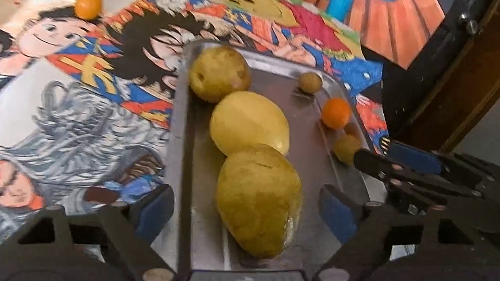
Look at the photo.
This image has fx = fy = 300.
If the yellow-green fruit seen at 258,187 stays put and the small orange seen at 336,110 is nudged so they separate, which way is the small orange seen at 336,110 nudged, right or left, as the camera sees it? Right.
In a mirror-image copy of this photo, is the small orange seen at 336,110 to the right or left of the yellow-green fruit seen at 258,187? Left.
Pushing a blind up over this picture from the bottom, which disappears first: the small orange seen at 336,110 or the yellow-green fruit seen at 258,187? The yellow-green fruit.
Treating the image as a 2D array with row 0 at the bottom, is the small orange seen at 336,110 in a lower-numbered row than the yellow-green fruit seen at 258,187? No.
If two balls were rolled at equal speed straight from the camera, one to the yellow-green fruit seen at 258,187 and one to the small orange seen at 336,110, which object would be hit first, the small orange seen at 336,110 or the yellow-green fruit seen at 258,187? The yellow-green fruit.
If the only one of the small orange seen at 336,110 and the yellow-green fruit seen at 258,187 left unmoved is the one nearest the lens, is the yellow-green fruit seen at 258,187 left unmoved? Yes.
